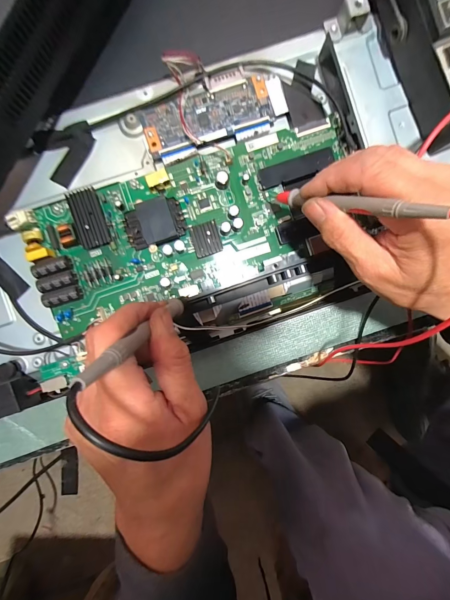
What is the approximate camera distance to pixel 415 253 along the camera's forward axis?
0.164 metres

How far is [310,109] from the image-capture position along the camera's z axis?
26.2 centimetres

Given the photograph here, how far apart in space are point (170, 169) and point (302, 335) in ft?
0.713

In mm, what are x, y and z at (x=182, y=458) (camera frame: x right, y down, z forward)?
(-23, 87, 151)

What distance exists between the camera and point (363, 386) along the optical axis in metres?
0.600

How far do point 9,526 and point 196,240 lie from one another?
769mm

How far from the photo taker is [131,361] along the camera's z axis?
145 mm

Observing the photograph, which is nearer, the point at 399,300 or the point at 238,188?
the point at 399,300

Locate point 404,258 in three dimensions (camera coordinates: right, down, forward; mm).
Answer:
(109, -25, 170)

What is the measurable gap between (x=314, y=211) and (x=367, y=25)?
22.9 cm

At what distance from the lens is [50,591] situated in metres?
0.554

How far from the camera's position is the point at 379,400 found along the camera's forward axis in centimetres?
59.2

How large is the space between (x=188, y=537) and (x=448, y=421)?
1.188 feet

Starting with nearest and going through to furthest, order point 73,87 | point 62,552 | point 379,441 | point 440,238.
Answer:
point 440,238 → point 73,87 → point 379,441 → point 62,552

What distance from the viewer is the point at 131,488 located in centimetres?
14.6

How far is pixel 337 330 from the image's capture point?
0.314m

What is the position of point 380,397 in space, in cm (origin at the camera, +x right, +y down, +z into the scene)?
(33.4, 20.9, 59.1)

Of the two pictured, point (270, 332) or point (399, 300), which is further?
point (270, 332)

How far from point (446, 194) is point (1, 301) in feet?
1.158

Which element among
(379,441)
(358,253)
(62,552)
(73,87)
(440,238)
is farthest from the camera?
(62,552)

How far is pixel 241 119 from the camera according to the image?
260mm

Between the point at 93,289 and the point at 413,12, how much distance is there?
0.360m

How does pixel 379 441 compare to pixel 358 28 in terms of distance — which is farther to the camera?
pixel 379 441
